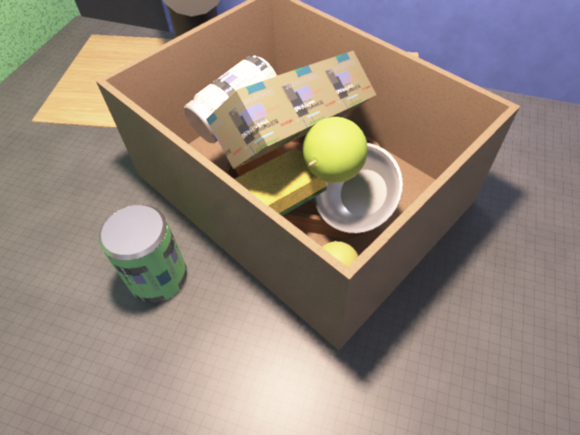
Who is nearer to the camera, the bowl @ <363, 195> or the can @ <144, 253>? the can
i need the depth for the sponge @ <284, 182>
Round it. approximately 21 in
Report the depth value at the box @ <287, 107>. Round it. approximately 19 in
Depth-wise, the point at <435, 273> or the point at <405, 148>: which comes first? the point at <435, 273>
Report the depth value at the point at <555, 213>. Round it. approximately 25 in
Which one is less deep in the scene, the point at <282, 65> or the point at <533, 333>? the point at <533, 333>
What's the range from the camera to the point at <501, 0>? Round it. approximately 38 in
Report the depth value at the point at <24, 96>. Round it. approximately 32 in
